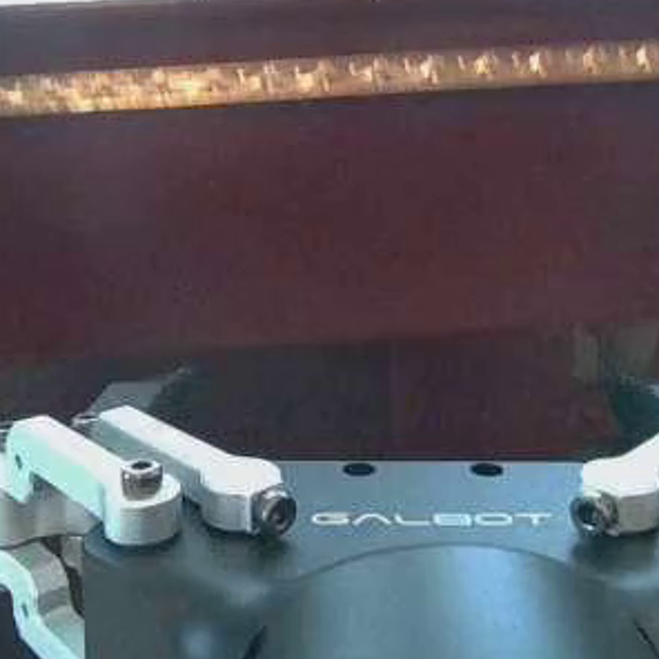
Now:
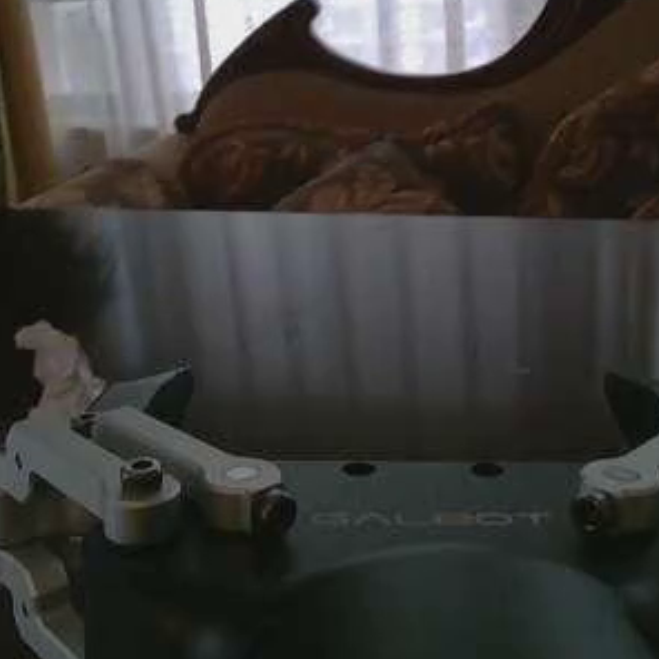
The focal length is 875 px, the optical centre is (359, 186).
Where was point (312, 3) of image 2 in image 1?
out of view
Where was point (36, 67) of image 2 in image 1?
out of view
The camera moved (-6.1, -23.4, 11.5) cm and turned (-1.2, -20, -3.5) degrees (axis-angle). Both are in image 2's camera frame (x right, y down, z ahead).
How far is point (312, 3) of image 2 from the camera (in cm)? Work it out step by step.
Match in image 1: out of view, so can't triangulate
Depth: about 193.9 cm
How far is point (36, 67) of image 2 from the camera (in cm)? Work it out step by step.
Match in image 1: out of view, so can't triangulate
Depth: about 275.8 cm
